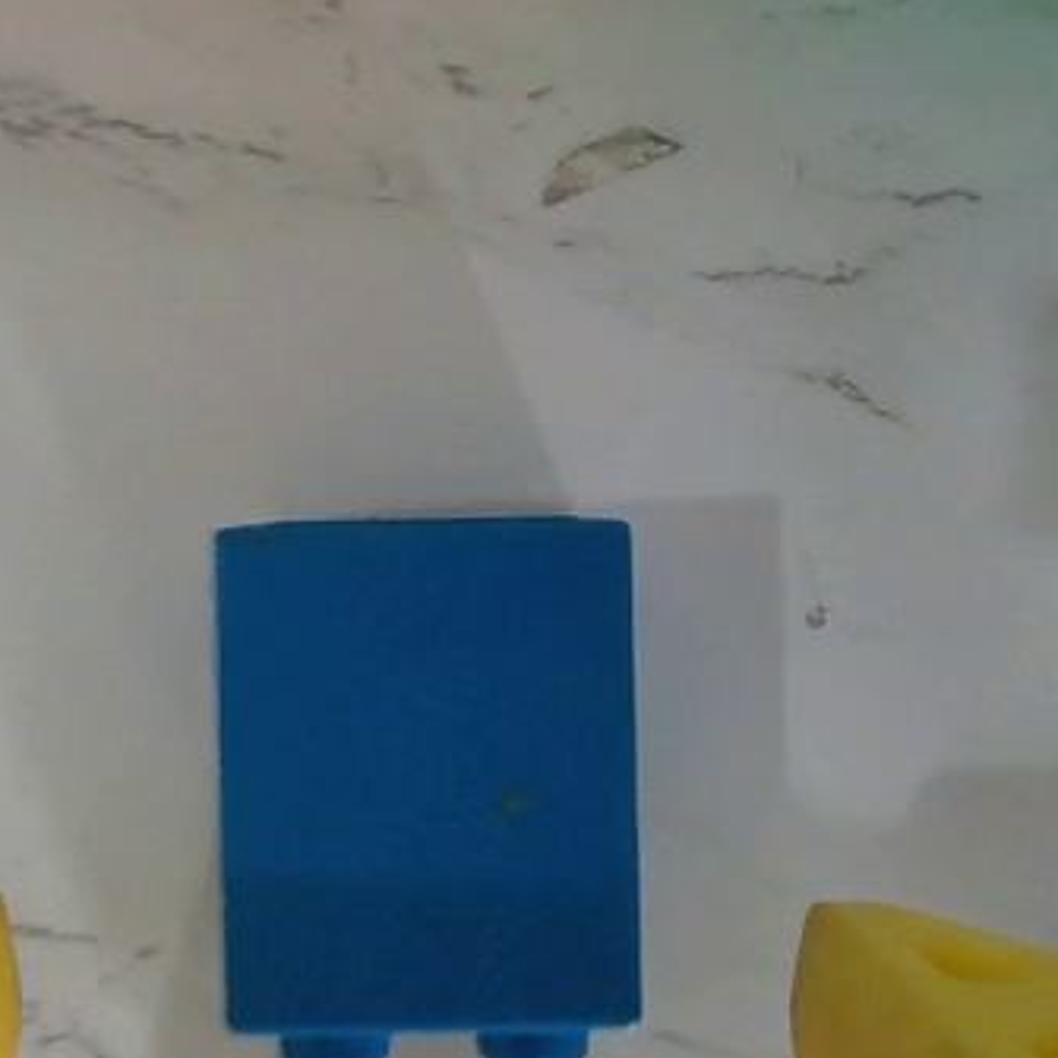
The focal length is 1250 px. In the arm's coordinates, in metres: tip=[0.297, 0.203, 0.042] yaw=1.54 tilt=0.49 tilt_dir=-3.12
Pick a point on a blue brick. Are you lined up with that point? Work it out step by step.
Blue brick: at (427, 762)
Spot straight below the gripper: (413, 907)
Error right in the picture ≈ 0.002 m
Error up in the picture ≈ 0.012 m
Picture right, in the arm's axes = (cos(yaw), sin(yaw)) = (cos(1.54), sin(1.54)) = (0.031, 1.000)
Picture up, in the arm's axes = (-sin(yaw), cos(yaw)) = (-1.000, 0.031)
Move = error right × picture right + error up × picture up = 0.002 × (0.031, 1.000) + 0.012 × (-1.000, 0.031) = (-0.012, 0.002) m
New position = tip + move = (0.297, 0.203) + (-0.012, 0.002) = (0.285, 0.205) m
Distance to move = √((-0.012)² + 0.002²) = 0.012 m
Lined up (within 0.02 m)? 0.012 < 0.02, so yes
